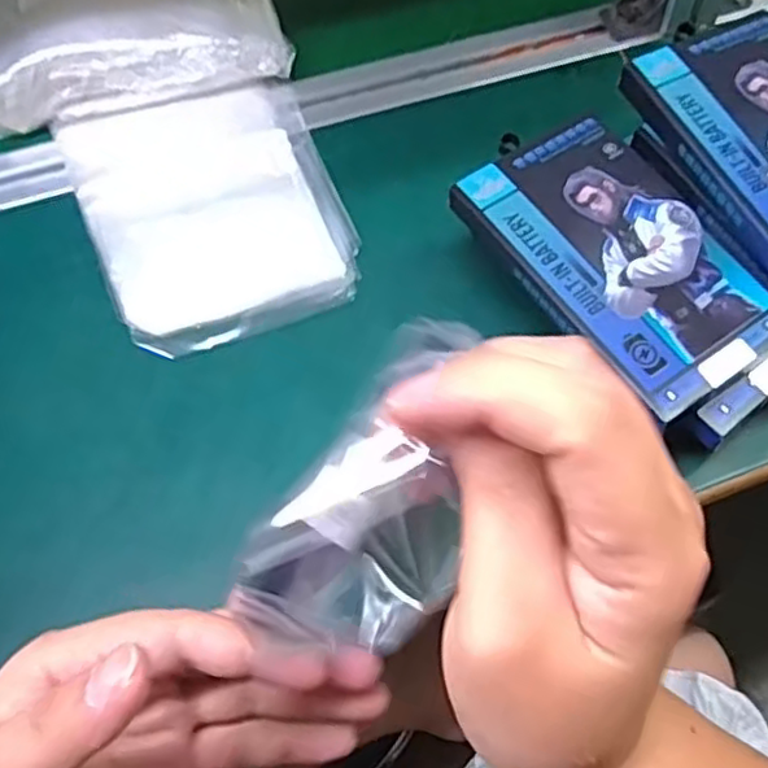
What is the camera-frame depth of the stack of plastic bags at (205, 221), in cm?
46.0
